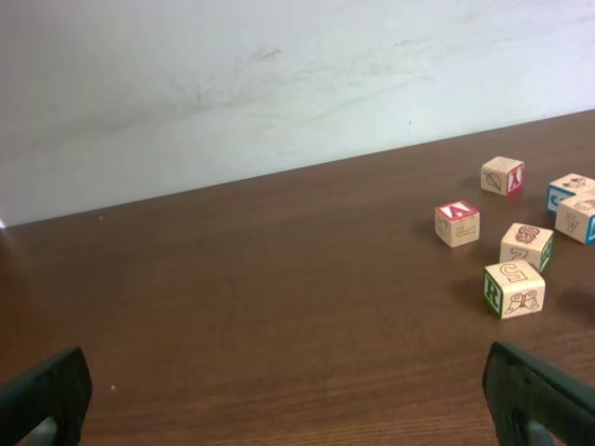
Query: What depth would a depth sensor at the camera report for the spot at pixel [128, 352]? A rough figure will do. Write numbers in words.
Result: thirty-six centimetres
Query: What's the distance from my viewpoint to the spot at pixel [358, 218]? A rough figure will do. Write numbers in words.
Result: forty-seven centimetres
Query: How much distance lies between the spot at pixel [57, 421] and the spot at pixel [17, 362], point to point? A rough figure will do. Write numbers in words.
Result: thirty-eight centimetres
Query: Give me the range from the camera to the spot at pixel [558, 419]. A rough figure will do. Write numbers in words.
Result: seven centimetres
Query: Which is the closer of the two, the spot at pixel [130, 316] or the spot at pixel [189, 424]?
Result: the spot at pixel [189, 424]
